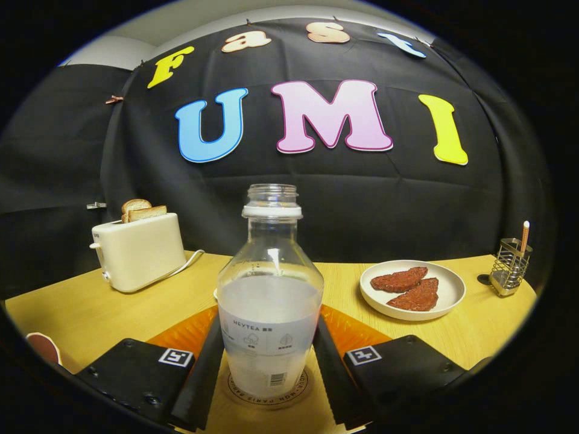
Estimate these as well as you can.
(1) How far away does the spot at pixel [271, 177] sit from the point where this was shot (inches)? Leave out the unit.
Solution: 22.6
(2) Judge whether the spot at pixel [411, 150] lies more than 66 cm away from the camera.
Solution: No.
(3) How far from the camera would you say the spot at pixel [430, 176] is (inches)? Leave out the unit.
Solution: 18.4
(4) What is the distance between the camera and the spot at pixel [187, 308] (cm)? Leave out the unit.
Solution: 26.1
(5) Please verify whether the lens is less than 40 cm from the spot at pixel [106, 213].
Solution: No.
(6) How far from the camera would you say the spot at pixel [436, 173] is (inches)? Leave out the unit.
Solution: 18.1
